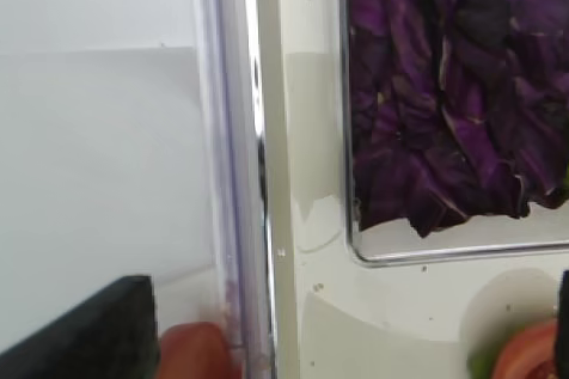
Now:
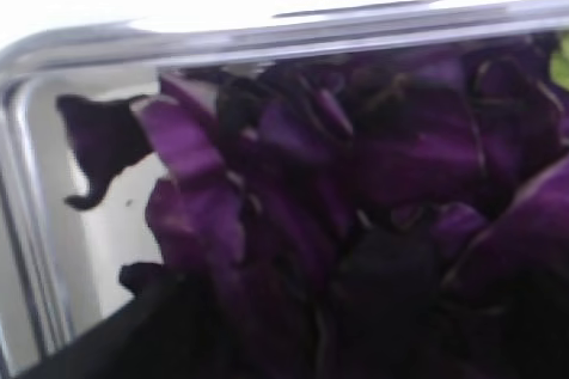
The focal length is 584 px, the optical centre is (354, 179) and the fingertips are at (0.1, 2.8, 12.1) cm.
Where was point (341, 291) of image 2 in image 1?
[460, 23]
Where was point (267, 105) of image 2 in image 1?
out of view
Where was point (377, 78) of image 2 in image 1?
out of view
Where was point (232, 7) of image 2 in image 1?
out of view
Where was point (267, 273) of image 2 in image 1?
[418, 15]
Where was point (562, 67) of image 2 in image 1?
out of view
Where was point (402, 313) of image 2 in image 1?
[486, 43]
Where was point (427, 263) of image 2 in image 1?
[502, 14]
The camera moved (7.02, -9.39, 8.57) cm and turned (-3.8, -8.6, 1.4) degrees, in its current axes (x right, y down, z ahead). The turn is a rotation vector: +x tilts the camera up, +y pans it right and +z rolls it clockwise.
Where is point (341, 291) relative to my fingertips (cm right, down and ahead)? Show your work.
Match in image 1: (460, 23)
Lens distortion: small
Corrected for the turn = (460, 23) rotated by (3.8, 8.6, -1.4) degrees = (552, -30)
Parallax in y = -30 - 291 = -321 px
Pixels from centre = -30 - 179 = -209 px
Depth = (focal length * move down - pixels from centre * move ahead) / parallax = (584 * (-9.39) - (-209) * 8.57) / (-321) = (-5483.76 - (-1791.13)) / (-321) = -3692.63 / (-321) = 11.5 cm
Right of the camera = (x - centre x) * depth / focal length = (341 - 354) * 11.5 / 584 = -0.3 cm
Down from the camera = (y - centre y) * depth / focal length = (291 - 179) * 11.5 / 584 = 2.2 cm
From the fingertips = (right, down, depth) - fingertips = (-0.3, 2.2, 11.5) - (0.1, 2.8, 12.1) = (-0.4, -0.6, -0.6) cm
Would closing now pinch that exact spot? yes
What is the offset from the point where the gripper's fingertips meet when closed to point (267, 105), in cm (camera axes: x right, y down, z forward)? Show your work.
Match in image 1: out of view, so can't triangulate
Depth by eye ~ 10.5 cm
Right of the camera = (x - centre x) * depth / focal length = (267 - 354) * 10.5 / 584 = -1.6 cm
Down from the camera = (y - centre y) * depth / focal length = (105 - 179) * 10.5 / 584 = -1.3 cm
From the fingertips = (right, down, depth) - fingertips = (-1.6, -1.3, 10.5) - (0.1, 2.8, 12.1) = (-1.7, -4.1, -1.6) cm
Would closing now pinch that exact spot? no
